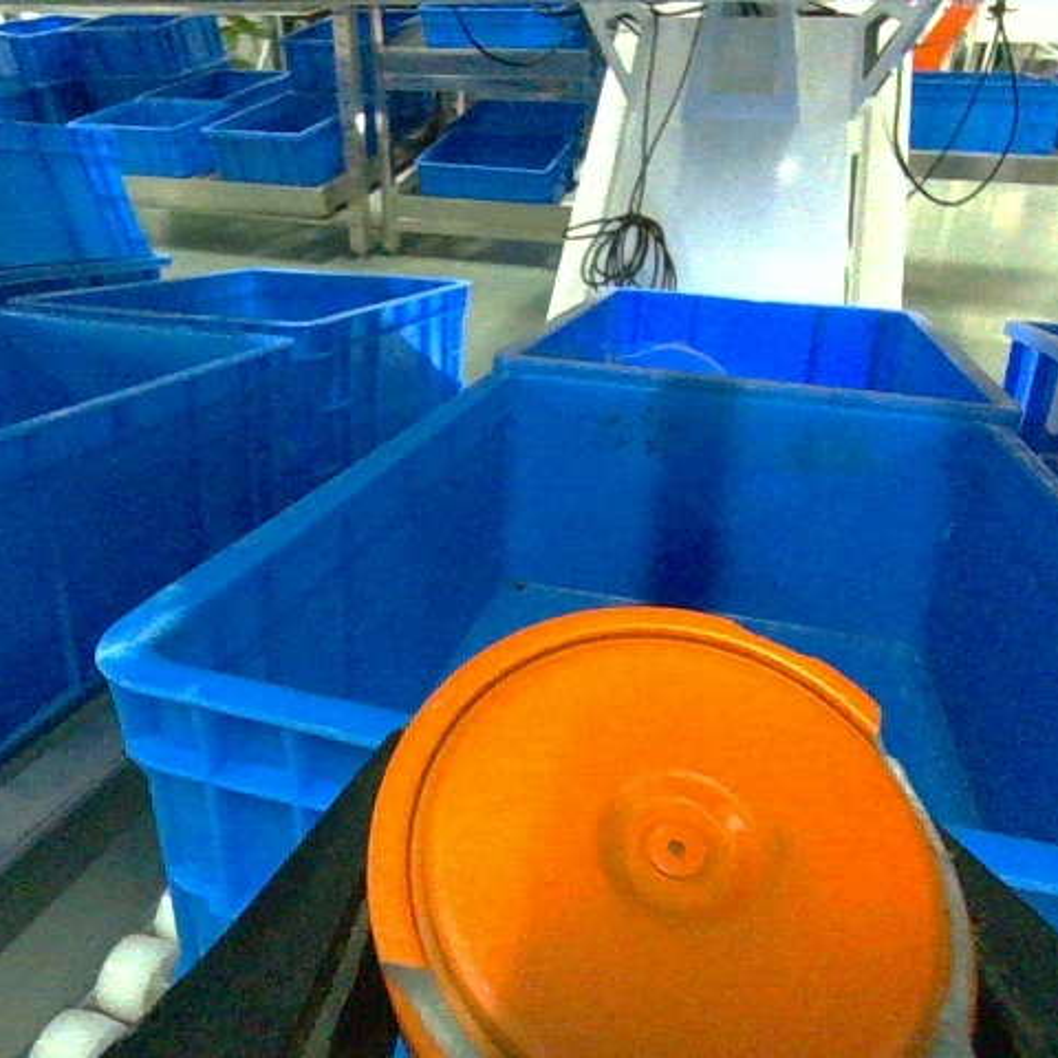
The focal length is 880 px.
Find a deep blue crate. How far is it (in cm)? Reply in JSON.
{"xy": [880, 358], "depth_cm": 96.0}
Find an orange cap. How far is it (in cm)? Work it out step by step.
Location: (651, 843)
Edges: (373, 833), (926, 833)
Span in the image = 926 − 373 = 553 px
True span ≈ 4.1 cm
Distance = focal length × true span / span in the image = 880 × 4.1 / 553 = 6.5 cm
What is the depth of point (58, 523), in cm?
47.3
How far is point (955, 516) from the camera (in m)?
0.56
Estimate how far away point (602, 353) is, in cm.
90.6
